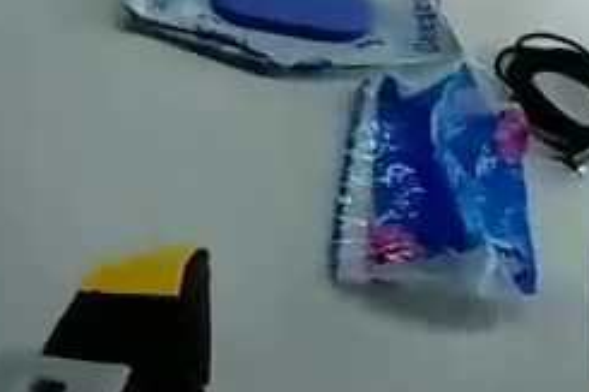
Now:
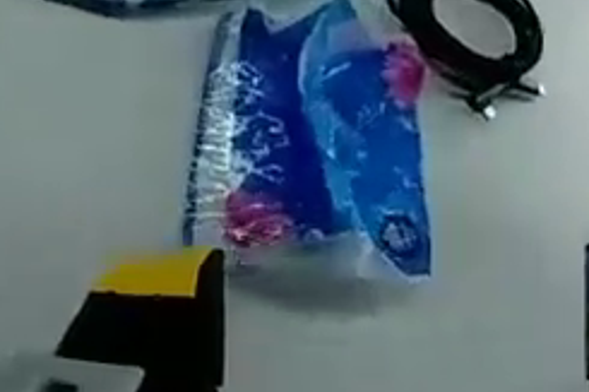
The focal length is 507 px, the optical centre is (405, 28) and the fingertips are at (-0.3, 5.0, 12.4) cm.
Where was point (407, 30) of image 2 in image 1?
[516, 98]
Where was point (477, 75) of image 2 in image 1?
[572, 140]
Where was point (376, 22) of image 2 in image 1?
[491, 92]
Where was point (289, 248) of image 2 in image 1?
[420, 268]
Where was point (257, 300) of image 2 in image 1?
[388, 312]
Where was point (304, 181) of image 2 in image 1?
[433, 216]
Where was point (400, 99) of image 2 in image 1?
[510, 157]
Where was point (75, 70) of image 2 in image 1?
[233, 118]
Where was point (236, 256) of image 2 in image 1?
[377, 273]
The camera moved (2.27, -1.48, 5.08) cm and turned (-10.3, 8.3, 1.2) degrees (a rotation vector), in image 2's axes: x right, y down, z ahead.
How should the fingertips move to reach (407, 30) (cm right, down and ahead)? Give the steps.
Match in image 1: (516, 98)
Lens distortion: too large to triangulate
Estimated depth: about 30.3 cm
Right of the camera = (x - centre x) * depth / focal length = (407 - 405) * 30.3 / 507 = 0.1 cm
Down from the camera = (y - centre y) * depth / focal length = (30 - 28) * 30.3 / 507 = 0.1 cm
From the fingertips = (right, down, depth) - fingertips = (0.1, 0.1, 30.3) - (-0.3, 5.0, 12.4) = (0.4, -4.9, 17.9) cm
Would closing now pinch that exact spot? no
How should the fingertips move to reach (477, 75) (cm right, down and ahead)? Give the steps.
Match in image 1: (572, 140)
Lens distortion: too large to triangulate
Estimated depth: about 29.0 cm
Right of the camera = (x - centre x) * depth / focal length = (477 - 405) * 29.0 / 507 = 4.1 cm
Down from the camera = (y - centre y) * depth / focal length = (75 - 28) * 29.0 / 507 = 2.7 cm
From the fingertips = (right, down, depth) - fingertips = (4.1, 2.7, 29.0) - (-0.3, 5.0, 12.4) = (4.4, -2.3, 16.6) cm
Would closing now pinch that exact spot? no
